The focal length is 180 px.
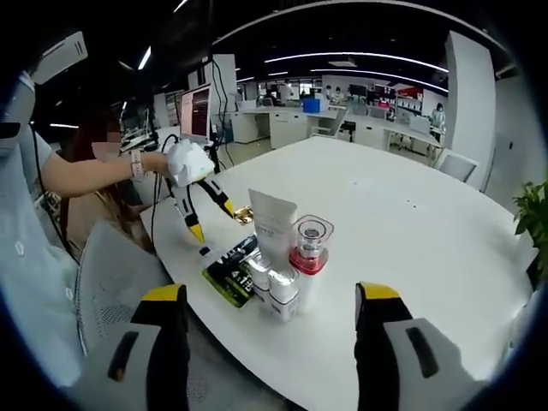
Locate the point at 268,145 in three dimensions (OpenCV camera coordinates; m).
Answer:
(-0.074, -1.188, 3.412)

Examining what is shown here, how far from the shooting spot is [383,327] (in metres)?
0.059

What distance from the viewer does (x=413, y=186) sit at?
549 millimetres

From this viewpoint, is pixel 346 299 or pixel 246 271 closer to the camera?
pixel 346 299

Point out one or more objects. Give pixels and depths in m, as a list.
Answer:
- pouch (233,272): 0.314 m

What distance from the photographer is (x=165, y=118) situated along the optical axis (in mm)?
4321

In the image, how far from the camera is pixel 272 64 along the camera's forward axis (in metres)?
4.462

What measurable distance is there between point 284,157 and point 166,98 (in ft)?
17.964

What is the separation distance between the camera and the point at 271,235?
0.658 feet

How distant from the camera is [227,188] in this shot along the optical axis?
598 millimetres

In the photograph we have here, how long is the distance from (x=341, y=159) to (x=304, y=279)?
720 millimetres

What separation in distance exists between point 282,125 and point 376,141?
153.9 cm

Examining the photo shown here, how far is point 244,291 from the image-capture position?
0.280 metres

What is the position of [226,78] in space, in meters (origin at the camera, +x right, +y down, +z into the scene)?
(-1.073, -2.991, 3.376)

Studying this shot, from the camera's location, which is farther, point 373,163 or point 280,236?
point 373,163

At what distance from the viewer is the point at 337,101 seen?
167.50 inches

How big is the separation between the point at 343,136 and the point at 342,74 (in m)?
3.222

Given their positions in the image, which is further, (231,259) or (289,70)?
(289,70)
